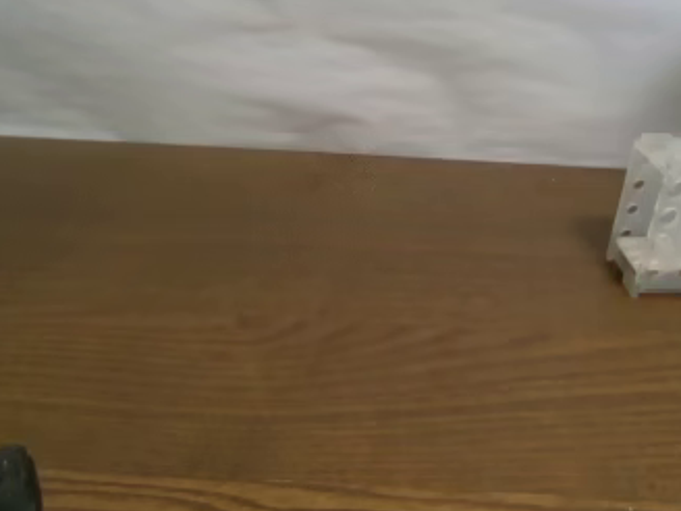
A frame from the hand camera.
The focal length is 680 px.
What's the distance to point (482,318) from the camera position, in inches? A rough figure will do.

17

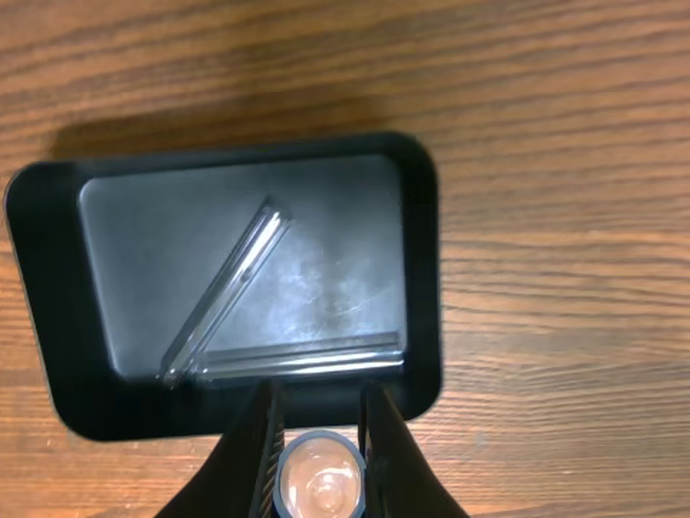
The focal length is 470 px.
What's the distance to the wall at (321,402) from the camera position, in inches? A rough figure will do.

3

